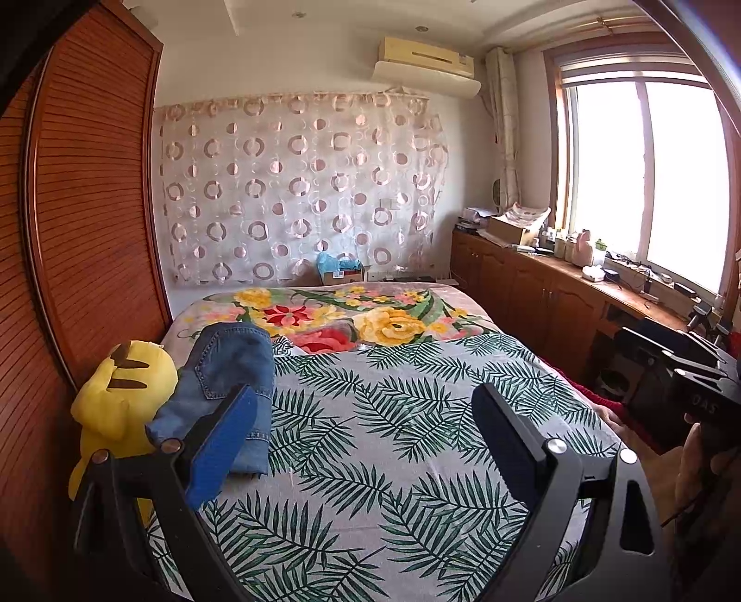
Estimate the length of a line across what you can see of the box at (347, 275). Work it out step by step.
Real span: about 32.3 cm
Opposite edges: (321, 279), (366, 273)
Apparent span = sqrt((366 - 321)^2 + (279 - 273)^2) = 45 px
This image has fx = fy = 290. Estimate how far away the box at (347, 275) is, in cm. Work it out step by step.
Depth = focal length * real span / apparent span = 290 * 32.3 / 45 = 208.2 cm
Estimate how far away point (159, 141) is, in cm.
137.8
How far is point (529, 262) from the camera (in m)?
1.521
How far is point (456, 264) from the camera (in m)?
2.279
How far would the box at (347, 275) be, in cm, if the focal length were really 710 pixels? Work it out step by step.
Depth = focal length * real span / apparent span = 710 * 32.3 / 45 = 509.6 cm
